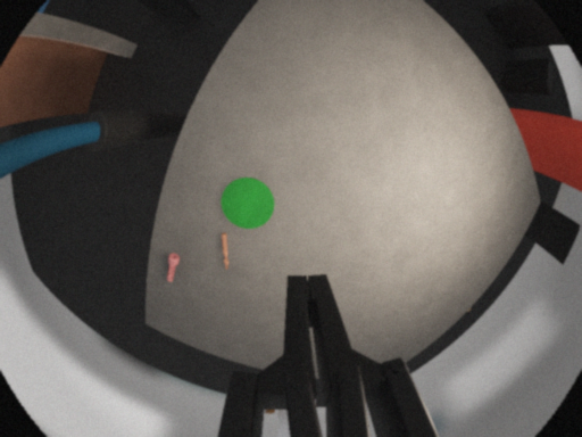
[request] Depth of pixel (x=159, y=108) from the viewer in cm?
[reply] 103.7 cm
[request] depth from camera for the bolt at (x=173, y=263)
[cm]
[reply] 38.8 cm
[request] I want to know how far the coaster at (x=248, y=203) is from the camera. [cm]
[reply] 35.8 cm
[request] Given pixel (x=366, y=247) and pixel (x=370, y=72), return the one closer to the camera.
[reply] Pixel (x=370, y=72)
